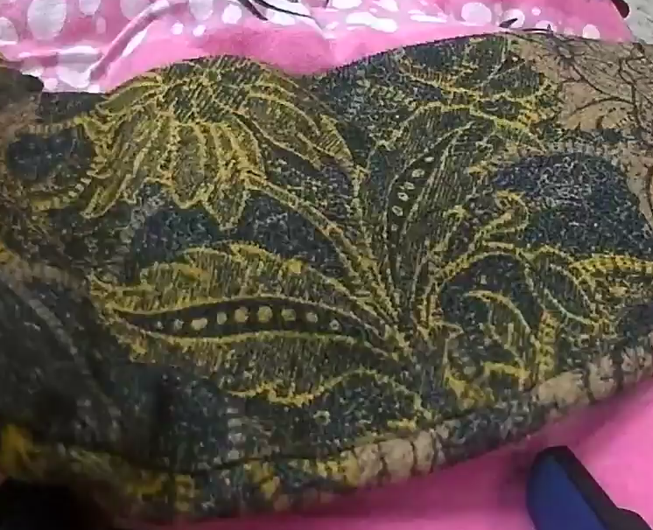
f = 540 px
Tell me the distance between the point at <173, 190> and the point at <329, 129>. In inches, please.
1.9 in
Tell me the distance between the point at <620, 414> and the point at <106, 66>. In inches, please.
8.1 in
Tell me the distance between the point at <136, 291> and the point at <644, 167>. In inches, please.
5.9 in
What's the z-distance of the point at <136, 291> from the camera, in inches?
4.3 in
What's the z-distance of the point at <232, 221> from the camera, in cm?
12.1 cm
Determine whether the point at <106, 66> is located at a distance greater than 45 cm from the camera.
no
